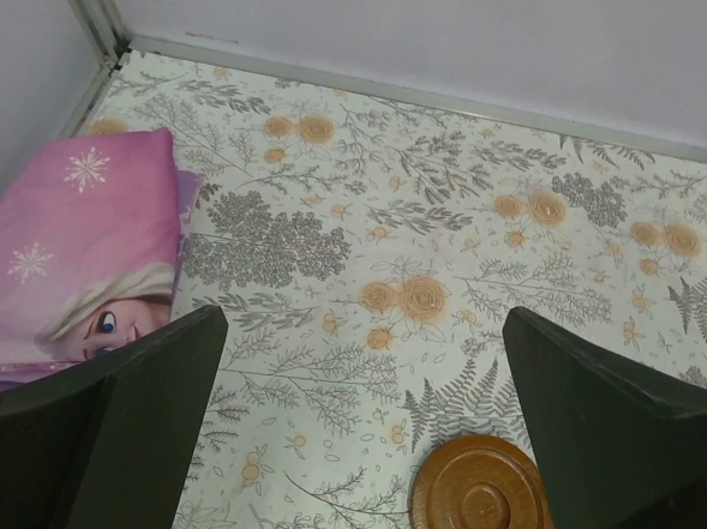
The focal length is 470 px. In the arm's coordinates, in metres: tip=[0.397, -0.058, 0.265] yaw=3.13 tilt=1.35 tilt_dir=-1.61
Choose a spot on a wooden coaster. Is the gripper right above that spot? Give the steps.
Wooden coaster: pixel (477, 490)
Spot straight below the gripper: (334, 424)
Gap right in the picture ≈ 0.111 m
Gap up in the picture ≈ -0.048 m
Picture right, in the arm's axes = (cos(yaw), sin(yaw)) = (cos(3.13), sin(3.13)) = (-1.000, 0.012)
Picture up, in the arm's axes = (-sin(yaw), cos(yaw)) = (-0.012, -1.000)
Move = gap right × picture right + gap up × picture up = 0.111 × (-1.000, 0.012) + (-0.048) × (-0.012, -1.000) = (-0.110, 0.049) m
Target = tip + move = (0.397, -0.058) + (-0.110, 0.049) = (0.287, -0.009) m
Distance to move = √((-0.110)² + 0.049²) = 0.120 m
Lined up (within 0.02 m)? 0.120 ≥ 0.02, so no
